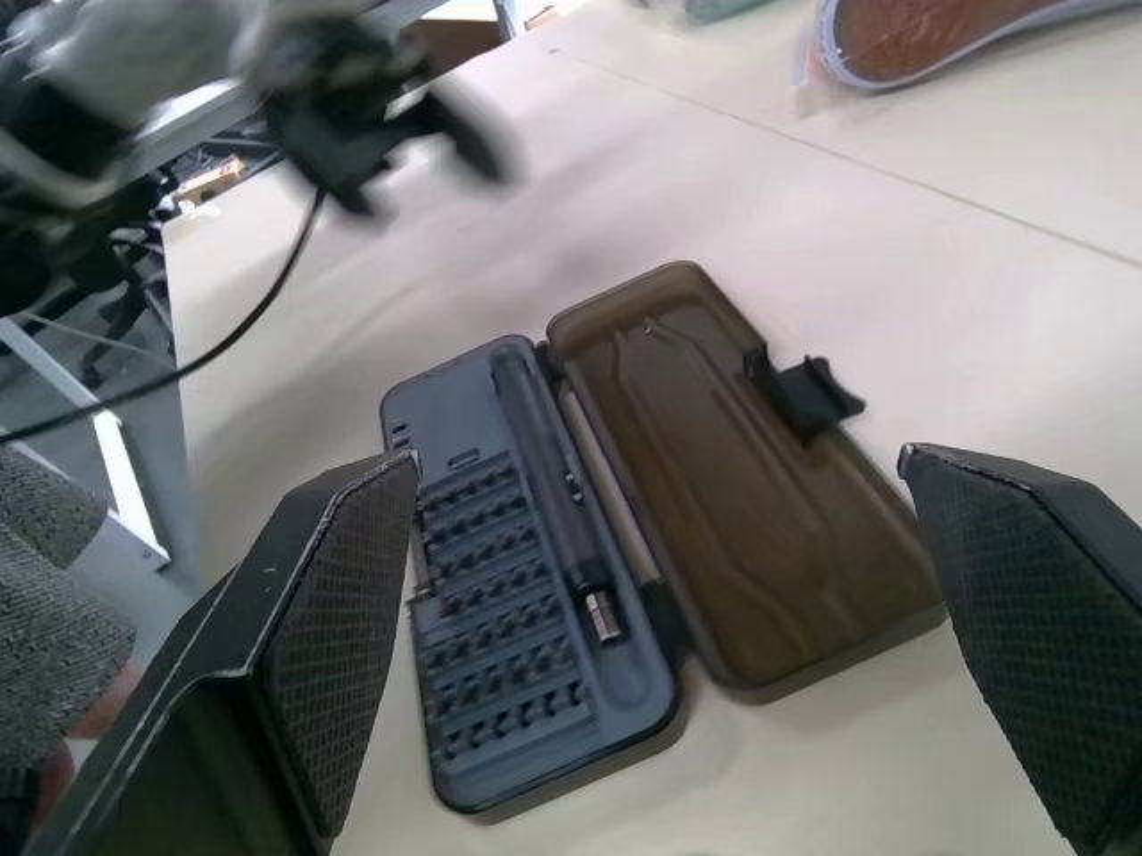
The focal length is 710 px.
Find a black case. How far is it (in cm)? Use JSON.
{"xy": [787, 571], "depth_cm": 22.1}
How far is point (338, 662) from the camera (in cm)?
7.0
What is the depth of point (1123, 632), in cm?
6.1
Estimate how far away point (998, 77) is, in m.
0.394
